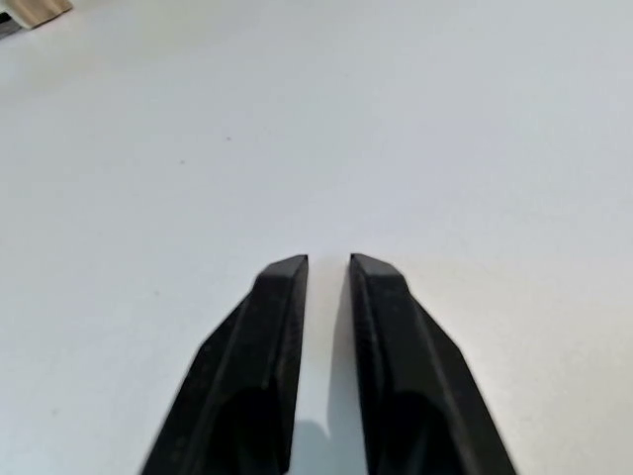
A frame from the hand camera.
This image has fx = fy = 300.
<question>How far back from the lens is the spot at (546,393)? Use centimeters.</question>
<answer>7.8 cm.</answer>
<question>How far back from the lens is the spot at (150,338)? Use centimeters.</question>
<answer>10.1 cm.</answer>
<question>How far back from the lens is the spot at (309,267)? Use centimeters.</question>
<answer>10.6 cm.</answer>
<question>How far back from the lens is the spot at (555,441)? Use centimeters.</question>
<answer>7.3 cm.</answer>
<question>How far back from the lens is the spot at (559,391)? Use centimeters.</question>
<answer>7.8 cm.</answer>
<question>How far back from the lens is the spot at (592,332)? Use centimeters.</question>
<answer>8.5 cm.</answer>
